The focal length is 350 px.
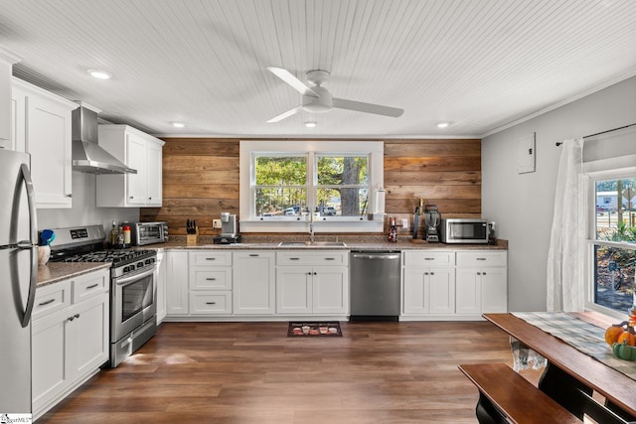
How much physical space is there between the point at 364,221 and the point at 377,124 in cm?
135

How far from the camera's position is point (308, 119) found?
3936 mm

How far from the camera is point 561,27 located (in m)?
1.93

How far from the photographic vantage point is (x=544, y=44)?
2127 millimetres

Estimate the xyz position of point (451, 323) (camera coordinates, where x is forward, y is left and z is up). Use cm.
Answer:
(421, -161, -134)

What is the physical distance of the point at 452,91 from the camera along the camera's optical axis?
304cm

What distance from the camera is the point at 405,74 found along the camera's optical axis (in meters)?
2.65

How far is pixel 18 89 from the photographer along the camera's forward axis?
2.39m

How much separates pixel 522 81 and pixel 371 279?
254 centimetres

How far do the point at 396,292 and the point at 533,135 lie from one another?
228 centimetres

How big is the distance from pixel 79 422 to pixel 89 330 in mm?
681

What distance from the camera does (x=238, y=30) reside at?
1985 mm

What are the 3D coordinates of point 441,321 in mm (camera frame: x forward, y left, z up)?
(4281, -1513, -1337)

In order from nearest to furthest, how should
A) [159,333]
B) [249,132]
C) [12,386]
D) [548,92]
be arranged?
[12,386] < [548,92] < [159,333] < [249,132]

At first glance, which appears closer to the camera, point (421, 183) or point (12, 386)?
point (12, 386)

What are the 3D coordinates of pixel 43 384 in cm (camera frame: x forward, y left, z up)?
(223, 175, -110)

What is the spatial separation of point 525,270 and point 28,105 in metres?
4.80

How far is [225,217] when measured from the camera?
451 cm

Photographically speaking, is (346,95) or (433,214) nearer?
(346,95)

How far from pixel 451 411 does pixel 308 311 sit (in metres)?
2.13

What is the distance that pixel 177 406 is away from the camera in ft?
7.93

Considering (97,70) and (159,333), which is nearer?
(97,70)

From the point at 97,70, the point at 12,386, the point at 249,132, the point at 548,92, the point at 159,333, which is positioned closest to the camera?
the point at 12,386
